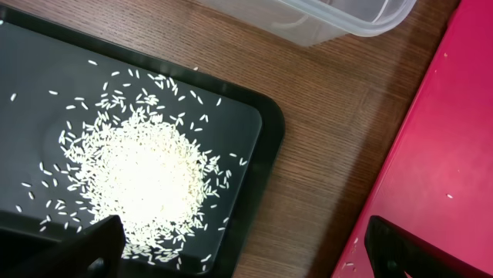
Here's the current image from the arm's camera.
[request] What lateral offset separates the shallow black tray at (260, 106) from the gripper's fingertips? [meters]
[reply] Right 0.012 m.
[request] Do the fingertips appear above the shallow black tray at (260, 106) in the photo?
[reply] No.
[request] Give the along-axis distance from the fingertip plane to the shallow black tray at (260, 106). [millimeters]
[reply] 131 mm.
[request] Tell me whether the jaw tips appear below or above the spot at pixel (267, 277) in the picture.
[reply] Above.
